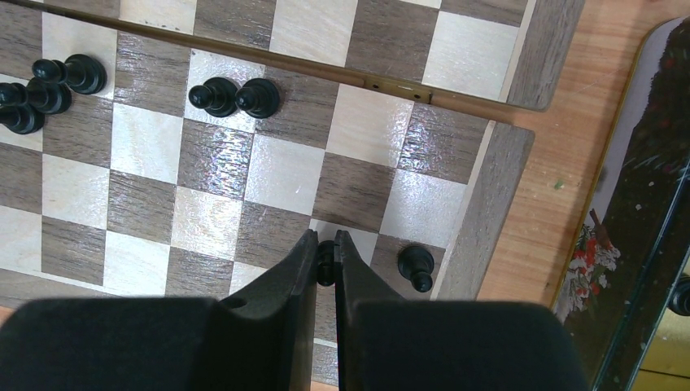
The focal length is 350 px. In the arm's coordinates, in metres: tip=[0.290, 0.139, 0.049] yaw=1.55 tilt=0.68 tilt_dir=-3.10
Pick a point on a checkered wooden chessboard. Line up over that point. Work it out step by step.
Checkered wooden chessboard: pixel (163, 197)
Spot straight below the gripper: (327, 239)
Error right in the image ≈ -0.074 m
Error up in the image ≈ 0.016 m
Image right, in the arm's axes = (cos(yaw), sin(yaw)) = (cos(1.55), sin(1.55)) = (0.021, 1.000)
Image up, in the arm's axes = (-sin(yaw), cos(yaw)) = (-1.000, 0.021)
Move = error right × image right + error up × image up = -0.074 × (0.021, 1.000) + 0.016 × (-1.000, 0.021) = (-0.018, -0.074) m
New position = tip + move = (0.290, 0.139) + (-0.018, -0.074) = (0.272, 0.065) m
Distance to move = √((-0.018)² + (-0.074)²) = 0.076 m
Already lined up (within 0.02 m)? 0.076 ≥ 0.02, so no
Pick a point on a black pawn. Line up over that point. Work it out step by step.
Black pawn: pixel (257, 98)
Spot straight below the gripper: (327, 239)
Error right in the image ≈ -0.024 m
Error up in the image ≈ 0.058 m
Image right, in the arm's axes = (cos(yaw), sin(yaw)) = (cos(1.55), sin(1.55)) = (0.021, 1.000)
Image up, in the arm's axes = (-sin(yaw), cos(yaw)) = (-1.000, 0.021)
Move = error right × image right + error up × image up = -0.024 × (0.021, 1.000) + 0.058 × (-1.000, 0.021) = (-0.059, -0.023) m
New position = tip + move = (0.290, 0.139) + (-0.059, -0.023) = (0.231, 0.116) m
Distance to move = √((-0.059)² + (-0.023)²) = 0.063 m
Already lined up (within 0.02 m)? 0.063 ≥ 0.02, so no
